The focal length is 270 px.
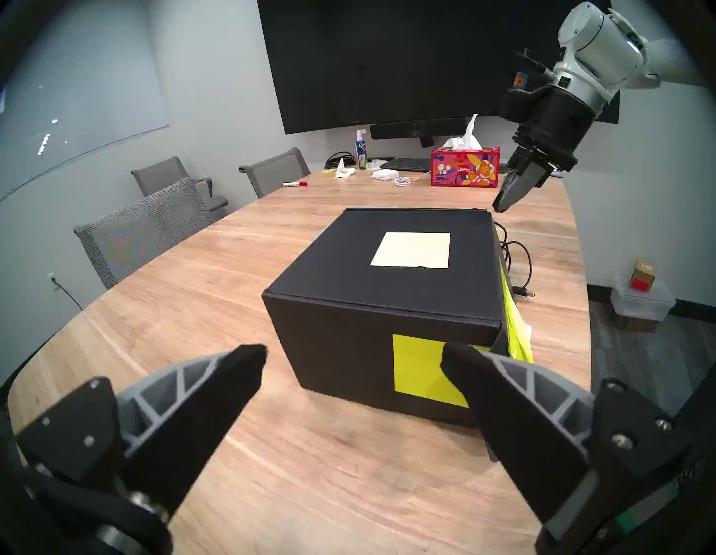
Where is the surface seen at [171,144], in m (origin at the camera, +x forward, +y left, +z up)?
(2.220, 1.691, 1.199)

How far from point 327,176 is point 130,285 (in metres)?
0.978

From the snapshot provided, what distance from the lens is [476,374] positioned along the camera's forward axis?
3.45 inches

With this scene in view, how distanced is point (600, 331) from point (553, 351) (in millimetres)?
1319

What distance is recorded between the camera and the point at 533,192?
0.815 metres

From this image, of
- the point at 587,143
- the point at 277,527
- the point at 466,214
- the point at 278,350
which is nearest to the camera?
the point at 277,527

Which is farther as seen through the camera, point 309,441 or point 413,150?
point 413,150

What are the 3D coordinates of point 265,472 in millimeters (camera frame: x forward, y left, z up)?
(257, 95, -204)

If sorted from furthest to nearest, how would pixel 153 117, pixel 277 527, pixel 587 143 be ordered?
pixel 153 117, pixel 587 143, pixel 277 527

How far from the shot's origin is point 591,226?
118.9 centimetres

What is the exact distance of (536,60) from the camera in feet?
2.876

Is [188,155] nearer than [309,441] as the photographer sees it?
No

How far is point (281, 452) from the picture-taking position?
0.274m

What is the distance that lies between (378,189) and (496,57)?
744 mm

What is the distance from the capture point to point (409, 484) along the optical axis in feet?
0.765

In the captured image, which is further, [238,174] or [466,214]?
[238,174]

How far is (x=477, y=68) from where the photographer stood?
39.22 inches

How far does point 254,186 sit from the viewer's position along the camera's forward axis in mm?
1196

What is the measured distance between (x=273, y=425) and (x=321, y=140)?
1.670 metres

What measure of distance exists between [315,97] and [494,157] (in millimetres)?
1024

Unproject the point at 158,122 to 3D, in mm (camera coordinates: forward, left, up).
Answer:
(2061, 1739, 1346)

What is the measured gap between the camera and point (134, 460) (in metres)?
0.045

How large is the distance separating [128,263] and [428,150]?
4.594 feet
